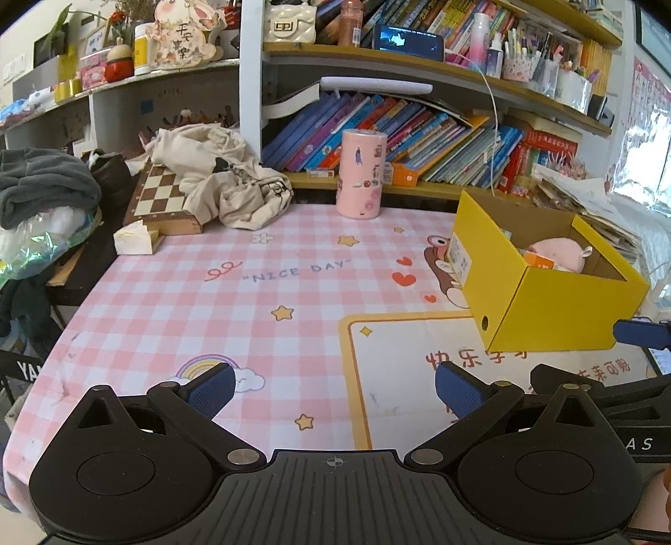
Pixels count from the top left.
**Quick one: depth of the spot at (134, 239)? [inches] Return JSON.**
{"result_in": 16.9}

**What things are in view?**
A table with a pink checked tablecloth, a yellow box, a pink tumbler, a beige cloth, a checkered board, shelves of books, a phone and black gripper parts are in view.

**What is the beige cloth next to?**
The beige cloth is next to a checkered board at the back left of the table.

**Guess how far the pink checked table mat at (252, 302) is from the lens. [inches] Return JSON.**
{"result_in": 14.7}

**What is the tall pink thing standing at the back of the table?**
A pink tumbler or bottle

